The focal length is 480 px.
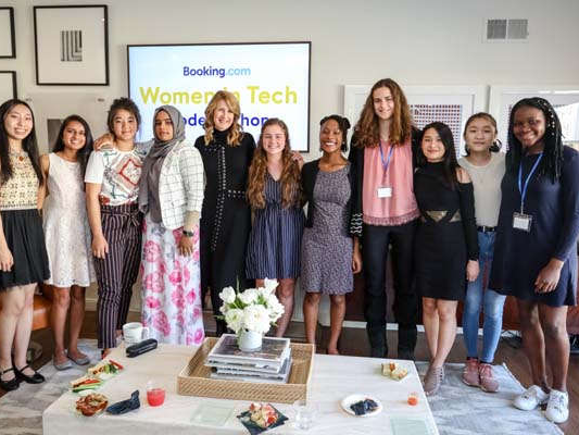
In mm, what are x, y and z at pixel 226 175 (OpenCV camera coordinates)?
(-357, -236, 2688)

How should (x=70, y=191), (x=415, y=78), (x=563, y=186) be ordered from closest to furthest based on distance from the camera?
1. (x=563, y=186)
2. (x=70, y=191)
3. (x=415, y=78)

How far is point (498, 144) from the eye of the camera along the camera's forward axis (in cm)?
282

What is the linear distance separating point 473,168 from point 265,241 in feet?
3.93

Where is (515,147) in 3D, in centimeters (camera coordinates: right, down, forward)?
(113, -35, 240)

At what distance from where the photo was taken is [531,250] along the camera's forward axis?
2.28 m

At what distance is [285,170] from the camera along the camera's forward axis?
8.76 ft

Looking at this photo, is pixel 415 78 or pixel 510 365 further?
pixel 415 78

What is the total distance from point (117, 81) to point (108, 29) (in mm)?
388

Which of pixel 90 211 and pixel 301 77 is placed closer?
pixel 90 211

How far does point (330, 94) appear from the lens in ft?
11.8

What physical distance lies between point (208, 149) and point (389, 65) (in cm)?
162

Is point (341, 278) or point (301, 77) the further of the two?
point (301, 77)

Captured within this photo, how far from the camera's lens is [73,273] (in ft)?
8.77

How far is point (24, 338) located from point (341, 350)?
1908 millimetres

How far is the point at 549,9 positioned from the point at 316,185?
2.25 metres

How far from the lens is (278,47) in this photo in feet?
11.6

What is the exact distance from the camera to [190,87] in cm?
365

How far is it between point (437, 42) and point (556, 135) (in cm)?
157

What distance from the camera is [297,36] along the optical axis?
11.6ft

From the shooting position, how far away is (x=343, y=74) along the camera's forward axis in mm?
3553

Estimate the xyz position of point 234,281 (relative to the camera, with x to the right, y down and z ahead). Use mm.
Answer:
(-322, 369, 2758)

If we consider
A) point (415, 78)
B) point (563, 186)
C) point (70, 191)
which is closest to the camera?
point (563, 186)
